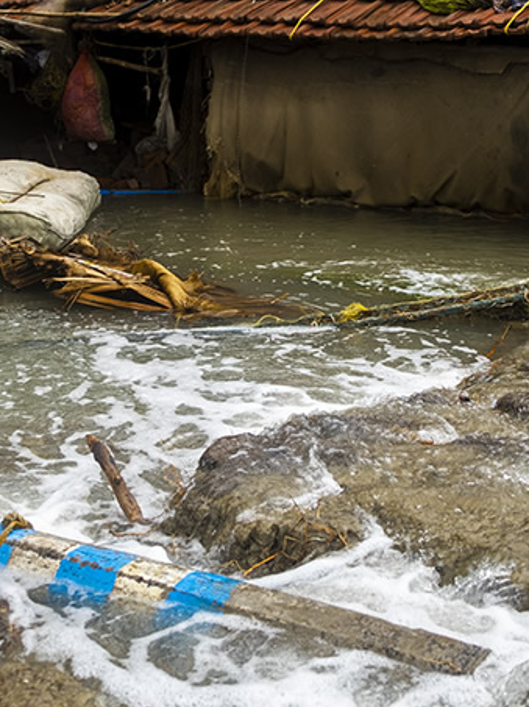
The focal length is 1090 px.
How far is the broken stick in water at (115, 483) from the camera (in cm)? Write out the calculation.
Opposite edges: (92, 434), (137, 522)
Real size ≈ 36.6 cm
Size in pixels = √((137 − 92)² + (522 − 434)²) = 99 px
Depth = focal length × real size / size in pixels = 1090 × 36.6 / 99 = 403.0 cm
